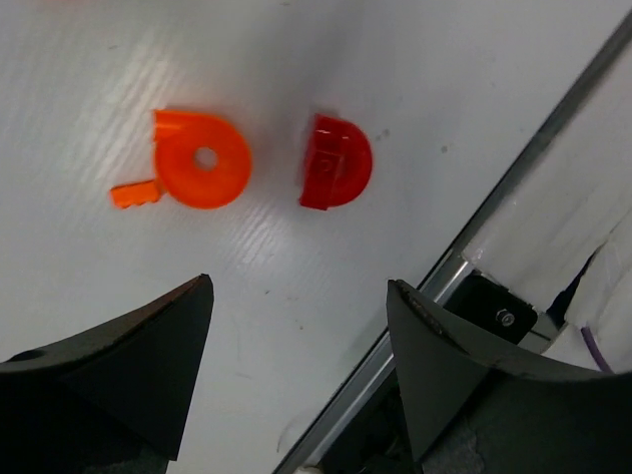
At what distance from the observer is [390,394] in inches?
11.38

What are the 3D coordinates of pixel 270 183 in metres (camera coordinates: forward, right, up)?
(0.223, -0.026, 0.030)

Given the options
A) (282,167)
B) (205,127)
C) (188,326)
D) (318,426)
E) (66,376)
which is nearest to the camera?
(66,376)

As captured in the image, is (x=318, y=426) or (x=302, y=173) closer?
(x=302, y=173)

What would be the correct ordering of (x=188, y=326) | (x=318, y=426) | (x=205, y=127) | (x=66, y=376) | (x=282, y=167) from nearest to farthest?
1. (x=66, y=376)
2. (x=188, y=326)
3. (x=205, y=127)
4. (x=282, y=167)
5. (x=318, y=426)

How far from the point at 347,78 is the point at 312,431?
10.10 inches

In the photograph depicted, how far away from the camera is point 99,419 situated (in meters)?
0.07

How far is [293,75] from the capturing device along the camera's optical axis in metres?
0.20

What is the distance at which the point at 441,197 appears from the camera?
0.25 metres

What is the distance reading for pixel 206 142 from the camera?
0.644 ft

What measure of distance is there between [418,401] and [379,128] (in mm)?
157

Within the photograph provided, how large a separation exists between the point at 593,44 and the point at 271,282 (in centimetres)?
23.7

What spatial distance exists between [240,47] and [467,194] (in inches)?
6.29

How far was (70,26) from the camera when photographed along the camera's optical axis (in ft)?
0.58

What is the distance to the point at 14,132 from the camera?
189mm

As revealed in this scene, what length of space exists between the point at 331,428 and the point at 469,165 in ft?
0.72

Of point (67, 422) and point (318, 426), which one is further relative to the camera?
point (318, 426)

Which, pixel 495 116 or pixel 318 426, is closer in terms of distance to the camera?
pixel 495 116

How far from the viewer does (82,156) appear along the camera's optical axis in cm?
19.9

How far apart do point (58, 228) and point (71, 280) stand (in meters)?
0.03

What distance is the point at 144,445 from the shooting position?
93mm

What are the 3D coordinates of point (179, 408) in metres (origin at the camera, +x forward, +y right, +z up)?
(0.116, -0.041, -0.051)

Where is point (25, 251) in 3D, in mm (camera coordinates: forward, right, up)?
(211, -159, -8)
